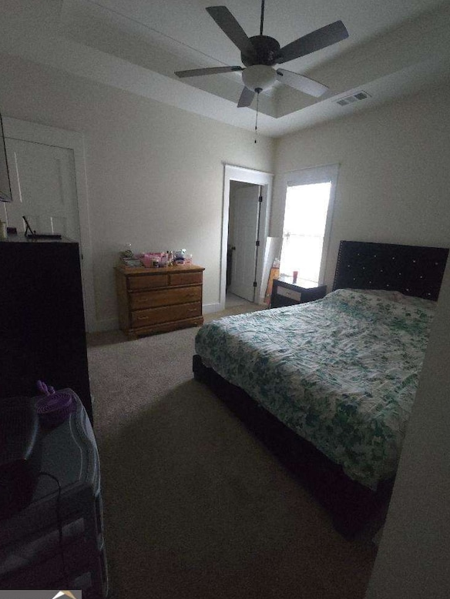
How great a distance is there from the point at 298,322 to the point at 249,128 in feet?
10.5

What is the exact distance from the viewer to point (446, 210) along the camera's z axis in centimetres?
254

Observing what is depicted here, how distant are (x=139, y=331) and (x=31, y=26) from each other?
2838 millimetres

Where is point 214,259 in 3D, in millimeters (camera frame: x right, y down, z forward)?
(-164, -657, 4245)

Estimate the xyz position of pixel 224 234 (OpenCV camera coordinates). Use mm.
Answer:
(-4, -1046, 4207)

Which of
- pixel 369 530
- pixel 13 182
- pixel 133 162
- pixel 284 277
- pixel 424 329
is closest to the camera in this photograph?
pixel 369 530

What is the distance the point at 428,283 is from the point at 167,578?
9.90 feet

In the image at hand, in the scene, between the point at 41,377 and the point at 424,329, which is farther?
the point at 424,329

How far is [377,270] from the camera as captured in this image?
9.87 ft

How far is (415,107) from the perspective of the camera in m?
2.65

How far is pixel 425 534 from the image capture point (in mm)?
594

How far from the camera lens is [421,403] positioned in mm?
568

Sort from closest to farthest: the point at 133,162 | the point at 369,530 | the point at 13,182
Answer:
the point at 369,530 < the point at 13,182 < the point at 133,162

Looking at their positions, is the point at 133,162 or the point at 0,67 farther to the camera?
the point at 133,162

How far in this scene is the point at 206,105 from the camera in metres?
3.22

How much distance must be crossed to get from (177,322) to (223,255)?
1400 mm

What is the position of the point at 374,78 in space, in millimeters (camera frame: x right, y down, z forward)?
(1391, -2070, 2404)

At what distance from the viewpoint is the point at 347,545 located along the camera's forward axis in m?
1.25

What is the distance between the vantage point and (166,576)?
1.13 meters

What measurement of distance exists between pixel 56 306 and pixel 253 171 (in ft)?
12.2

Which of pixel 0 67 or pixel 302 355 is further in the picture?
pixel 0 67

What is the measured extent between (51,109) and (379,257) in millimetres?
3849

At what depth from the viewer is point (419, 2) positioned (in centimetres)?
192
